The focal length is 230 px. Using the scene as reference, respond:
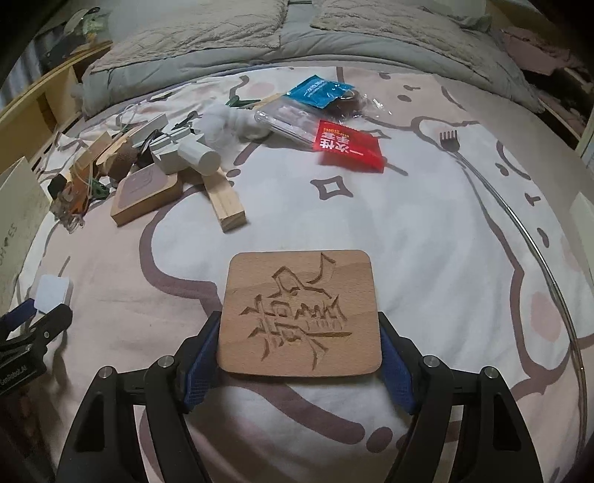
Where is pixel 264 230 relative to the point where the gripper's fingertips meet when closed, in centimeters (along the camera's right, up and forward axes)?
(-2.4, 5.3, 1.6)

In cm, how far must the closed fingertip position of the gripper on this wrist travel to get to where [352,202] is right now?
8.7

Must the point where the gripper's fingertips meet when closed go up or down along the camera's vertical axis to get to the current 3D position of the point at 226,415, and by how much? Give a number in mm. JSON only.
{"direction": "down", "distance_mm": 41}

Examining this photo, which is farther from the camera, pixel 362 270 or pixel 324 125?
pixel 324 125

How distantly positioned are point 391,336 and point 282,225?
0.094m

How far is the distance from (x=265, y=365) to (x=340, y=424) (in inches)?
1.83

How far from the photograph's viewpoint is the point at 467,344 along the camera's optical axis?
0.097 metres

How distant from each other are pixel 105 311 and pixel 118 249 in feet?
0.181

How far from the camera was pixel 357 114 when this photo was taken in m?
0.233

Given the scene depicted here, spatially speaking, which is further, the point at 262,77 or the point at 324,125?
the point at 262,77

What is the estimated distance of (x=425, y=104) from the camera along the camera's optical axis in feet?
0.878

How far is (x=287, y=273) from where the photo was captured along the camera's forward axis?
0.361 ft

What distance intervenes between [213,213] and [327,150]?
10.1 centimetres

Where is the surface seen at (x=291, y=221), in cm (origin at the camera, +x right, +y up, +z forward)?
(-0.5, 2.2, 14.8)

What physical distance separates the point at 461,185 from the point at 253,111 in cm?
21.3

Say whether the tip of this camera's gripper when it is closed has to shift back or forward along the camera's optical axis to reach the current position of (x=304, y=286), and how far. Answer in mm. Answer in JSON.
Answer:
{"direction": "back", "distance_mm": 23}

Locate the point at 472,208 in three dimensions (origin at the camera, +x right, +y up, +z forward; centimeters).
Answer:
(14.5, 3.9, 14.9)

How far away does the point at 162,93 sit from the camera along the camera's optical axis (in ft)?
0.994

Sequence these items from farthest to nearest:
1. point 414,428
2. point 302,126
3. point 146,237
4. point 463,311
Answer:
point 302,126
point 146,237
point 463,311
point 414,428

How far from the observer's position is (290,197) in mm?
160

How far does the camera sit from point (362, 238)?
0.455 feet

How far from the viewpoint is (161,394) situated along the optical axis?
0.177ft

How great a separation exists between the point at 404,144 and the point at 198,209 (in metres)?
0.206

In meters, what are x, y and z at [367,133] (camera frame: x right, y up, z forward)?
(0.071, 0.125, 0.206)

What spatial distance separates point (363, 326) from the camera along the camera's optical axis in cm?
9.6

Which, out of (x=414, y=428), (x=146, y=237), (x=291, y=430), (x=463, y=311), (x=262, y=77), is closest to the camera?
(x=414, y=428)

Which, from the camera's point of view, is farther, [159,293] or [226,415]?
[159,293]
